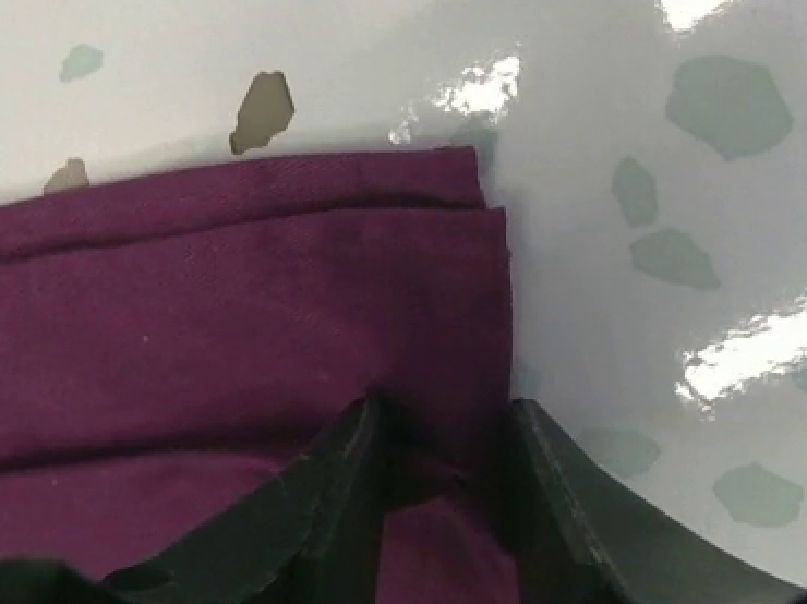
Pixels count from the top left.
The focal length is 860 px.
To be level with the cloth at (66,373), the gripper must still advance 0.8 cm.
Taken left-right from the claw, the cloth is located 6.8 cm to the left.
